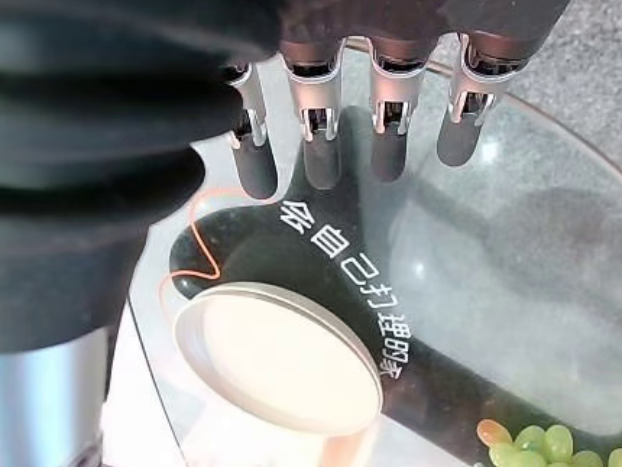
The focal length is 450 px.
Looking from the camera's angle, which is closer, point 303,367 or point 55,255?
point 55,255

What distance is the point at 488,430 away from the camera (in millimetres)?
357

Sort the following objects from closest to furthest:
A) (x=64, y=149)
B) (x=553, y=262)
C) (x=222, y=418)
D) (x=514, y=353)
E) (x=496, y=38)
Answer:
1. (x=64, y=149)
2. (x=496, y=38)
3. (x=553, y=262)
4. (x=514, y=353)
5. (x=222, y=418)

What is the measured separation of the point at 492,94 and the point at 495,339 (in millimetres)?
241

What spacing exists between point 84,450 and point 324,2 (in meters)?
0.077

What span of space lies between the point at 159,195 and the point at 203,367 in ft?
1.378

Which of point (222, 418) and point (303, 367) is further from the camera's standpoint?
point (222, 418)

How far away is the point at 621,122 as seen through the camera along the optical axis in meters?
0.553

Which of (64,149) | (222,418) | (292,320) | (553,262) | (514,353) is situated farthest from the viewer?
(222,418)

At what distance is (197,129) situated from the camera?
0.063m

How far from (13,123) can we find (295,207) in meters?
0.275

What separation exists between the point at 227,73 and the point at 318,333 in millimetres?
283

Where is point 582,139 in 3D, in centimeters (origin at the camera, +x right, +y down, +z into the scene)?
(13.9, -4.8, 23.0)

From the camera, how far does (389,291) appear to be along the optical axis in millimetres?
332

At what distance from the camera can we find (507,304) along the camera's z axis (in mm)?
296

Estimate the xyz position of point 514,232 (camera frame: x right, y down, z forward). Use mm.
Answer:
(122, -1, 265)

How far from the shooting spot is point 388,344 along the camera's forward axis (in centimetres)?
36.6

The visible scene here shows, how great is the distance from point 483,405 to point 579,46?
1.406 feet

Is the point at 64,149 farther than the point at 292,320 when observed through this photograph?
No

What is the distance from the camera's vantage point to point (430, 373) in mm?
368

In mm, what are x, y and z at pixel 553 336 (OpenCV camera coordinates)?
(166, 70, 295)

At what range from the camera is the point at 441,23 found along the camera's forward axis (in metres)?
0.083

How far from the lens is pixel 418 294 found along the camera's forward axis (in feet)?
1.054
